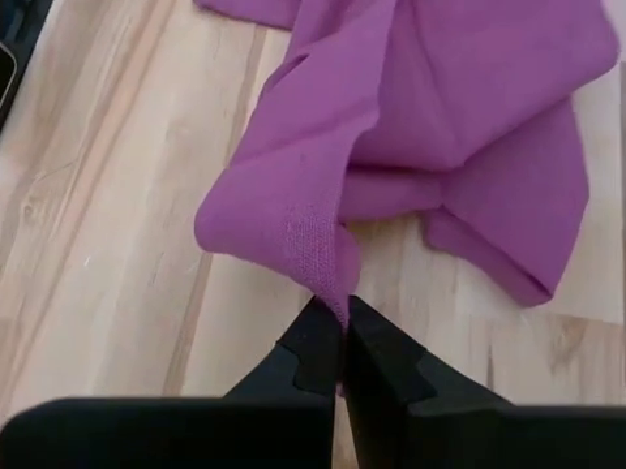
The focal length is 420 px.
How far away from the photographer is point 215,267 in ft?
0.737

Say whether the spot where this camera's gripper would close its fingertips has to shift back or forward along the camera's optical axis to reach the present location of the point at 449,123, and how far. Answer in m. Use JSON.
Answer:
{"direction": "forward", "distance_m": 0.085}

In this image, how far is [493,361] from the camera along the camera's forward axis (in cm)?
21.8

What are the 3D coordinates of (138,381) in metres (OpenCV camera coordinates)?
(-0.088, 0.074, 0.208)

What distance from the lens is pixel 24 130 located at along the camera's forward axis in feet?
0.787

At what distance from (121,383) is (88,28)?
0.217 m

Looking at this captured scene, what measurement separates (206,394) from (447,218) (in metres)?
0.155

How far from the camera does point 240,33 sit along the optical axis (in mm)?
264

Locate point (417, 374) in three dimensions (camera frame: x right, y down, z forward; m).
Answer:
(0.016, 0.022, 0.065)

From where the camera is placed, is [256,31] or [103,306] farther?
[256,31]

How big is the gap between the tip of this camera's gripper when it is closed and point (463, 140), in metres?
0.123

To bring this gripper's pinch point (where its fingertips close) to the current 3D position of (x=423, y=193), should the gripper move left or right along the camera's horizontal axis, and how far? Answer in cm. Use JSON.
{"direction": "right", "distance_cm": 4.9}

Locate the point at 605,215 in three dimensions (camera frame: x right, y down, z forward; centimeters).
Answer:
(16.5, -1.1, 24.2)

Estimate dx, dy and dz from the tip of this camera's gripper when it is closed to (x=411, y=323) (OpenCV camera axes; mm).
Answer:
(44, 28, 112)

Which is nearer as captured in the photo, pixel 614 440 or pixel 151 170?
pixel 614 440

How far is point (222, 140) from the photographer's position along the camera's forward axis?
24.4cm

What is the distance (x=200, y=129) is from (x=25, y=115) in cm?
10.5

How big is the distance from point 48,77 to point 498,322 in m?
0.296

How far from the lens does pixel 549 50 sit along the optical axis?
0.668 ft

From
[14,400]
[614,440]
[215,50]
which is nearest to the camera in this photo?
[614,440]

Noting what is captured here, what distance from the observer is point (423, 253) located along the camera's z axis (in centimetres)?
23.1

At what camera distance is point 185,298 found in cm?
22.0

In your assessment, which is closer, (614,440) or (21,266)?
(614,440)

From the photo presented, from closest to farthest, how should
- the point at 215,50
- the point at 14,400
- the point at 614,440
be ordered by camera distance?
the point at 614,440
the point at 14,400
the point at 215,50

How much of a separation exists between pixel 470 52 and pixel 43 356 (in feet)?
0.846

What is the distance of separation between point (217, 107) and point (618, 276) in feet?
0.804

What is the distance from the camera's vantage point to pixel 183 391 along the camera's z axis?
0.208 m
